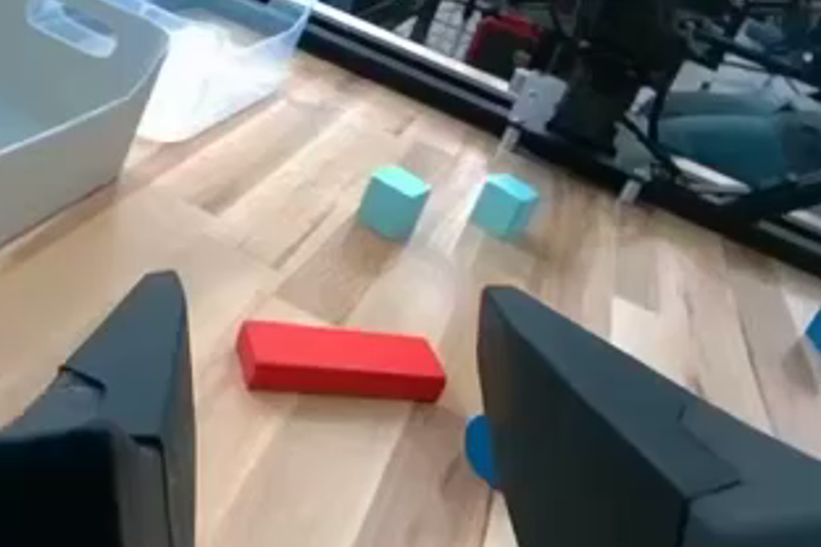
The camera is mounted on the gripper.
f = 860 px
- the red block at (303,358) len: 9.2 cm
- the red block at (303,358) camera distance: 35.1 cm
